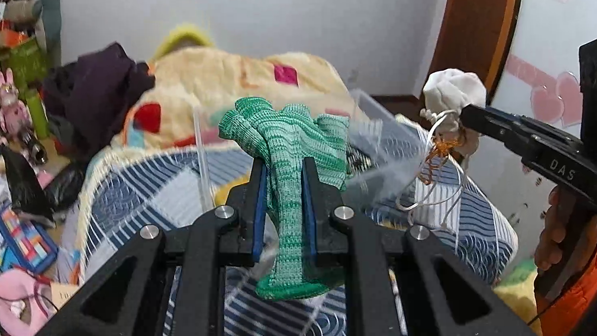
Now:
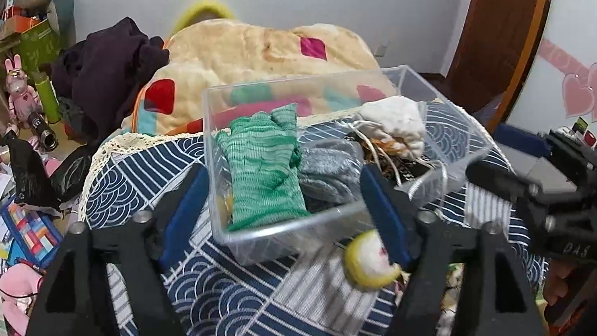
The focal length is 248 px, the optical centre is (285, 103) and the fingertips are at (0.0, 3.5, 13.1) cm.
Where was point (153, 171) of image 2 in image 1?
[151, 178]
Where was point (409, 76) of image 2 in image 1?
[362, 99]
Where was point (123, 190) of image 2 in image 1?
[125, 193]
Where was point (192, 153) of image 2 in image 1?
[183, 164]
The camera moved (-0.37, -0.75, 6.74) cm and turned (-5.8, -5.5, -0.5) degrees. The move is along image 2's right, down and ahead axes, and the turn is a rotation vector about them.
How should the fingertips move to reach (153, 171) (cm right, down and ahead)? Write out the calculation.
Same point in image 1: (151, 178)
Lens distortion: too large to triangulate
Depth by eye ≈ 23.8 cm
Right of the camera ≈ -14.6 cm
Down from the camera ≈ 7.5 cm
From the fingertips = (right, down, depth) - fingertips = (-14.6, 7.5, 23.8) - (0.0, 3.5, 13.1) = (-14.6, 4.0, 10.7) cm
Is that point where the fingertips would close? no
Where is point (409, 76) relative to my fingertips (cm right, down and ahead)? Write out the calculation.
Same point in image 1: (362, 99)
Lens distortion: too large to triangulate
Depth by eye ≈ 29.4 cm
Right of the camera ≈ 16.1 cm
Down from the camera ≈ -3.5 cm
From the fingertips = (right, down, depth) - fingertips = (16.1, -3.5, 29.4) - (0.0, 3.5, 13.1) = (16.1, -7.0, 16.3) cm
Is that point where the fingertips would close? no
